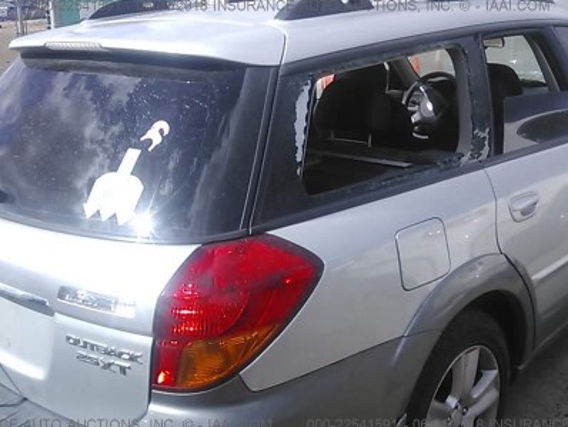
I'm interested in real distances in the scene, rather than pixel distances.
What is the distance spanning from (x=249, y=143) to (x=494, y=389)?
1.45 m

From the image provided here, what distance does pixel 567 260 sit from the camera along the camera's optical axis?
3.17 meters

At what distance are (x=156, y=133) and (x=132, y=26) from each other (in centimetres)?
64

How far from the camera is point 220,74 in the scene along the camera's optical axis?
216cm

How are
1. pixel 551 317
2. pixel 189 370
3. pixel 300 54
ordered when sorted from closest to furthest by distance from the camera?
1. pixel 189 370
2. pixel 300 54
3. pixel 551 317

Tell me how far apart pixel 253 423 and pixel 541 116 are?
196 centimetres

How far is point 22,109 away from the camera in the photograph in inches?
102

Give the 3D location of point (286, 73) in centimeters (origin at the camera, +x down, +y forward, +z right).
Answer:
(-40, 218, 1)

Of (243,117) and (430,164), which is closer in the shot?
(243,117)

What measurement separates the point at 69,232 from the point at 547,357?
2677 mm

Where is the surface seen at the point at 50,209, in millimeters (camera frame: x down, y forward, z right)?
(-12, 2227, -685)

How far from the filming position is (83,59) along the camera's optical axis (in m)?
2.48

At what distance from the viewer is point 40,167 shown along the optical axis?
7.75 ft

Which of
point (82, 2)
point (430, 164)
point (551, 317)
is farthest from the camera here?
point (82, 2)

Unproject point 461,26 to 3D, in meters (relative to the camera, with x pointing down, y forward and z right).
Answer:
(-0.70, 2.84, 0.66)

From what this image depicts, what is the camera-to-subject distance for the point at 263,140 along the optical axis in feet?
6.79

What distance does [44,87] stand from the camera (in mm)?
2563

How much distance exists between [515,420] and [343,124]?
151 centimetres

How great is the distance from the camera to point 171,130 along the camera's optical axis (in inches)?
83.5

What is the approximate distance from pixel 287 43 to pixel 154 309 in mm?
883

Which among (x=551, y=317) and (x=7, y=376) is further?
(x=551, y=317)

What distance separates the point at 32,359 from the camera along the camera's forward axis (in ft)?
7.22

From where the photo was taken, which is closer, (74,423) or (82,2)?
(74,423)
